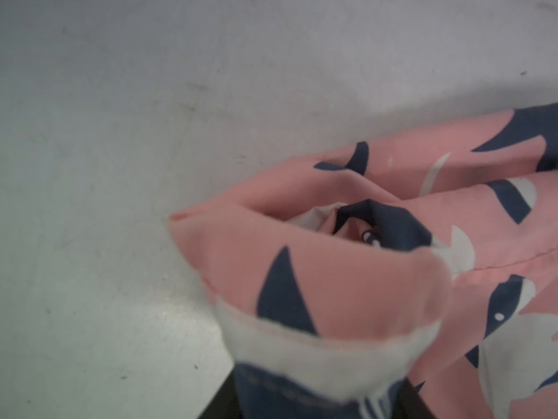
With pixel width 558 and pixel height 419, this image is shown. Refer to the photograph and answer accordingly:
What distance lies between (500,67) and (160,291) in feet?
0.626

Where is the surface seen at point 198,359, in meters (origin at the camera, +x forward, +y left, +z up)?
(0.113, 0.036, -0.065)

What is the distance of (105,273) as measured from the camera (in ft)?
0.323

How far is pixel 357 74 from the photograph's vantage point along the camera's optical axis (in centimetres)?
9.7

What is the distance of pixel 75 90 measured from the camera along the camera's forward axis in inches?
3.31

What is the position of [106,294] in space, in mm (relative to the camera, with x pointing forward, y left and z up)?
(100, 67, -31)

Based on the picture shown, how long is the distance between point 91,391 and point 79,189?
8.1cm

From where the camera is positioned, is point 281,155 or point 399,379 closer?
point 399,379

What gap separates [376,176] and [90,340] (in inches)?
5.34

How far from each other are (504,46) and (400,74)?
0.062 metres

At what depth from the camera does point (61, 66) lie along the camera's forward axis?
3.24 inches

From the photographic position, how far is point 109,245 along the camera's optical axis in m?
0.096

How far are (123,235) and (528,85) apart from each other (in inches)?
8.21

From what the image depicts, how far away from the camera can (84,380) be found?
107 mm

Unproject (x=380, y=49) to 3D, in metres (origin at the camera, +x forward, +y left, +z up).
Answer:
(0.097, -0.044, 0.065)

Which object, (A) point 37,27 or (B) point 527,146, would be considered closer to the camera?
(A) point 37,27

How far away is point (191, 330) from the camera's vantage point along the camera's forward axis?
0.110 metres

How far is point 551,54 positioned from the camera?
4.37 inches

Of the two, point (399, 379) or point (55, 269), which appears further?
point (55, 269)

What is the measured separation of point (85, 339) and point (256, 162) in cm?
9.5

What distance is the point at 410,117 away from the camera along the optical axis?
10.6cm
